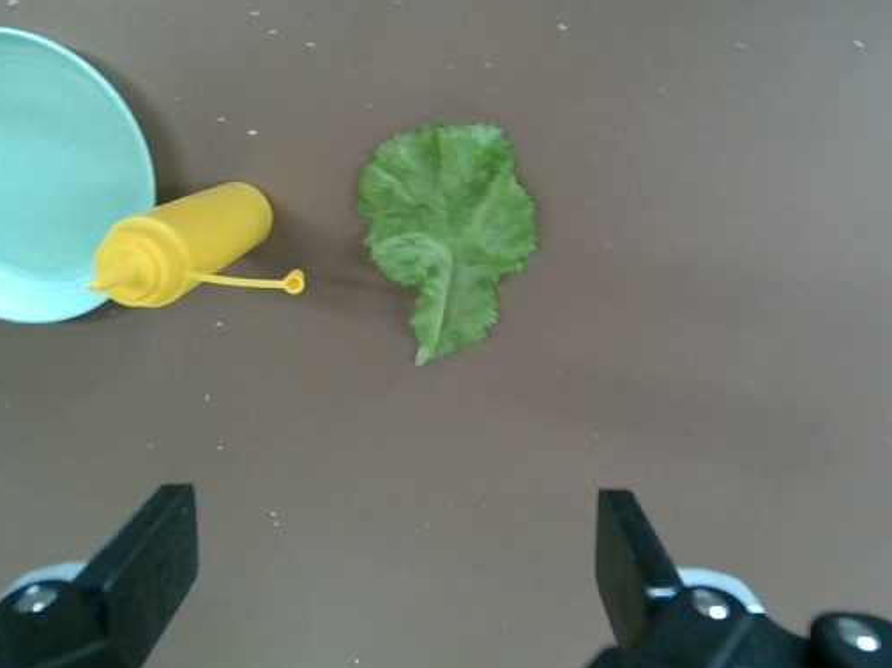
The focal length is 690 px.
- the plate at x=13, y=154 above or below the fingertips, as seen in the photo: Above
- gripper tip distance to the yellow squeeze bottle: 220 mm
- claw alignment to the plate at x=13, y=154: Left: 288 mm, up: 94 mm
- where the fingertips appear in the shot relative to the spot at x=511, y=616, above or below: Above
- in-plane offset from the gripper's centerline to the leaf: Right: 12 mm, up: 57 mm
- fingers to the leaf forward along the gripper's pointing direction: 301 mm
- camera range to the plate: 471 mm
